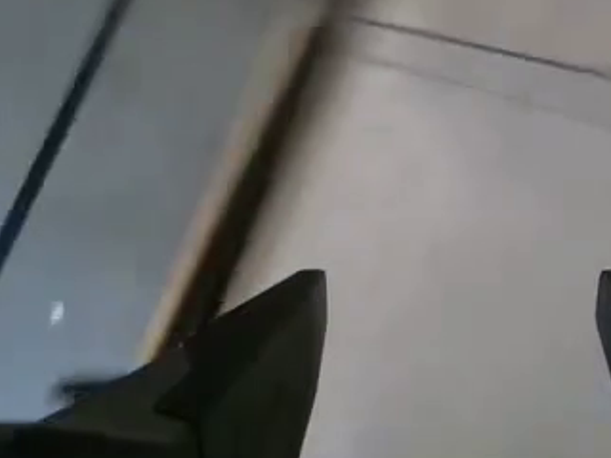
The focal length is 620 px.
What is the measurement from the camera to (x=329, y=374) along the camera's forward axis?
1.199 feet

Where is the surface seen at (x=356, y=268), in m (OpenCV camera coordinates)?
(0.031, 0.023, 0.368)

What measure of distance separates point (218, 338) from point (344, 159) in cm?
31.2

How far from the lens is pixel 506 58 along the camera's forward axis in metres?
0.344

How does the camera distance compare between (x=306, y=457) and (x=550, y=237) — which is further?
(x=306, y=457)

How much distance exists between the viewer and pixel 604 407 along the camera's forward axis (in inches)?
11.35

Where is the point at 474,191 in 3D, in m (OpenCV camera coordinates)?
(0.096, -0.021, 0.340)

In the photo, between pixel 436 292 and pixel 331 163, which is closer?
pixel 436 292

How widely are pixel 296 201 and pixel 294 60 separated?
0.098m

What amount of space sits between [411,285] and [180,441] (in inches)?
11.82

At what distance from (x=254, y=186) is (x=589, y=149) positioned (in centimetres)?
21.0

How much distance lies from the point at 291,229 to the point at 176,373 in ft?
1.062

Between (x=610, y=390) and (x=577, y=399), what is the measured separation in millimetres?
17

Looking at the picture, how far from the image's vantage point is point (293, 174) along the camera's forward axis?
15.80 inches

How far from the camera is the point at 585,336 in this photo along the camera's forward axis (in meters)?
0.298

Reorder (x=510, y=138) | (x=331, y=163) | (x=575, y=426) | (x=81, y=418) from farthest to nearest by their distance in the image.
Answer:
1. (x=331, y=163)
2. (x=510, y=138)
3. (x=575, y=426)
4. (x=81, y=418)

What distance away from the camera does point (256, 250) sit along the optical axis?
405 mm

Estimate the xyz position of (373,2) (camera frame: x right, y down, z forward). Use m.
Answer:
(0.044, -0.148, 0.395)

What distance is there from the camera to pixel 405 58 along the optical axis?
0.377 meters

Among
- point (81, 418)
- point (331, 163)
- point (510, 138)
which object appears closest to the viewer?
point (81, 418)

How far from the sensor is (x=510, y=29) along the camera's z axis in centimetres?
34.5

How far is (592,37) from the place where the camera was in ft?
1.050

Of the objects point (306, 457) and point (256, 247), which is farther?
point (256, 247)
